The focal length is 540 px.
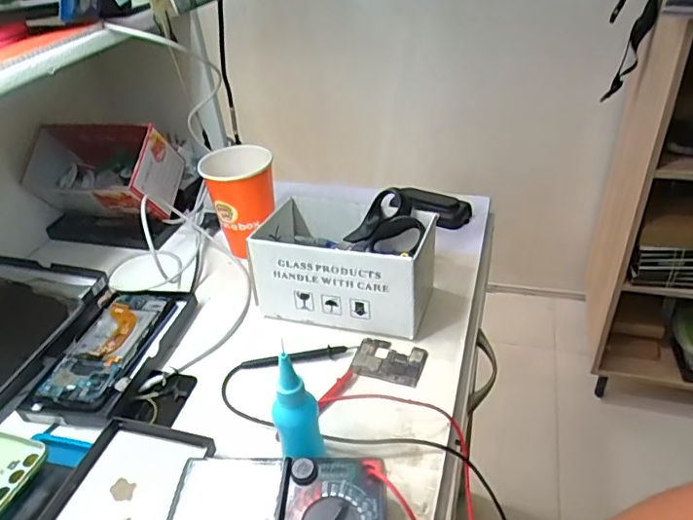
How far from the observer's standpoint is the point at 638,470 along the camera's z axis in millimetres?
1369

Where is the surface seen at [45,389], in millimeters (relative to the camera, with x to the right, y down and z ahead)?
(-289, 124, 523)

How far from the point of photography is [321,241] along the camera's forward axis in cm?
61.8

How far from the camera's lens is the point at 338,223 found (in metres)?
0.63

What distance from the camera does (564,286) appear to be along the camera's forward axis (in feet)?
5.50

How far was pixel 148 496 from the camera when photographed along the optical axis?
425 mm

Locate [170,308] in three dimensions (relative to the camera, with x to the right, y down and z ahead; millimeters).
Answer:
(-200, 55, 619)

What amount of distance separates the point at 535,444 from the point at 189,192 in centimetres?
109.1

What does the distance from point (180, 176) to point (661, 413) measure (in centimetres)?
123.9

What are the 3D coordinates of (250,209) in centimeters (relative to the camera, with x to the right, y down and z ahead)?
(-11.6, -6.1, 65.7)

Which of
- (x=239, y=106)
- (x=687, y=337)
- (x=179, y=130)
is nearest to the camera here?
(x=179, y=130)

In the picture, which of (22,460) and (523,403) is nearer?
(22,460)

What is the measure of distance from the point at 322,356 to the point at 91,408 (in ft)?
0.72

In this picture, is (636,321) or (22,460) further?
(636,321)

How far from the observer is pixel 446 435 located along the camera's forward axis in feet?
1.52

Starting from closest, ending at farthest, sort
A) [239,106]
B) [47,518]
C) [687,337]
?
[47,518] → [687,337] → [239,106]

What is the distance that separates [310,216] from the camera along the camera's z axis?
25.16 inches

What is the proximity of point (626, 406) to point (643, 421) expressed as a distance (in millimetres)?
56

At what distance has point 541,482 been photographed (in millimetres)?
1405

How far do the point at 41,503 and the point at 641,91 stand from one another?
1.21 meters

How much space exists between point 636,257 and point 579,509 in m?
0.71

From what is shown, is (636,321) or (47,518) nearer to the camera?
(47,518)

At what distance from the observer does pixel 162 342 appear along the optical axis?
569 mm
